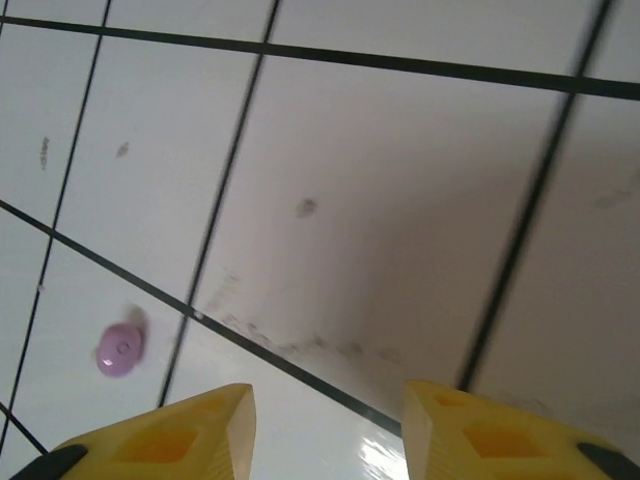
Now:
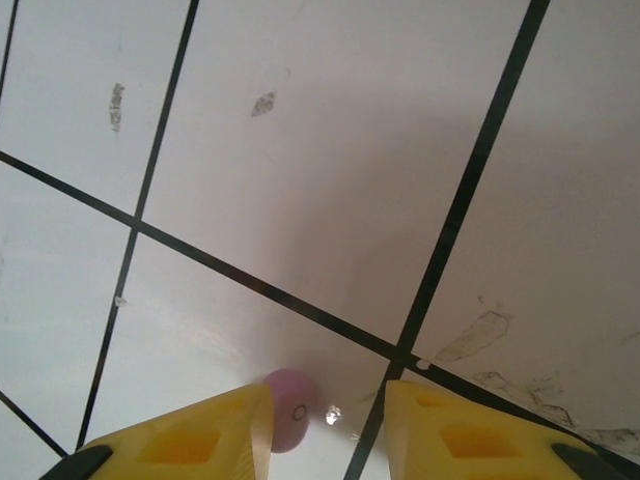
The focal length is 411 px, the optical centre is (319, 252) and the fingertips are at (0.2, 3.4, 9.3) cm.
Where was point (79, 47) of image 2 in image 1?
[24, 111]
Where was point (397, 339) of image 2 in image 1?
[186, 299]
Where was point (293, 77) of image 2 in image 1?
[138, 133]
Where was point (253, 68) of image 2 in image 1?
[118, 126]
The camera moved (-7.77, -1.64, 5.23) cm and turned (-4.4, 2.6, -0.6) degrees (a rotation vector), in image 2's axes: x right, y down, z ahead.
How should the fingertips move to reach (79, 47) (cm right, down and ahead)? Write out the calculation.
In image 1: (24, 111)
Lens distortion: small
Without the rotation = (24, 111) rotated by (4.4, -2.6, 0.6) degrees = (-13, 65)
Parallax in x = -13 − 79 = -92 px
Pixels from centre = -13 − 319 = -332 px
Depth = (focal length × move right − pixels from centre × move ahead) / parallax = (411 × (-7.77) − (-332) × 5.23) / (-92) = (-3193.47 − (-1736.36)) / (-92) = -1457.11 / (-92) = 15.8 cm
Right of the camera = (x − centre x) × depth / focal length = (79 − 319) × 15.8 / 411 = -9.2 cm
Down from the camera = (y − centre y) × depth / focal length = (47 − 252) × 15.8 / 411 = -7.9 cm
From the fingertips = (right, down, depth) − fingertips = (-9.2, -7.9, 15.8) − (0.2, 3.4, 9.3) = (-9.4, -11.3, 6.5) cm
Would the fingertips close on that exact spot? no
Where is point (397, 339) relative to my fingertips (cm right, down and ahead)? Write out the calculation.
In image 1: (186, 299)
Lens distortion: small
Without the rotation = (186, 299) rotated by (4.4, -2.6, 0.6) degrees = (166, 266)
Parallax in x = 166 − 397 = -231 px
Pixels from centre = 166 − 319 = -153 px
Depth = (focal length × move right − pixels from centre × move ahead) / parallax = (411 × (-7.77) − (-153) × 5.23) / (-231) = (-3193.47 − (-800.19)) / (-231) = -2393.28 / (-231) = 10.4 cm
Right of the camera = (x − centre x) × depth / focal length = (397 − 319) × 10.4 / 411 = 2.0 cm
Down from the camera = (y − centre y) × depth / focal length = (339 − 252) × 10.4 / 411 = 2.2 cm
From the fingertips = (right, down, depth) − fingertips = (2.0, 2.2, 10.4) − (0.2, 3.4, 9.3) = (1.8, -1.2, 1.1) cm
Would the fingertips close on that exact spot? maybe
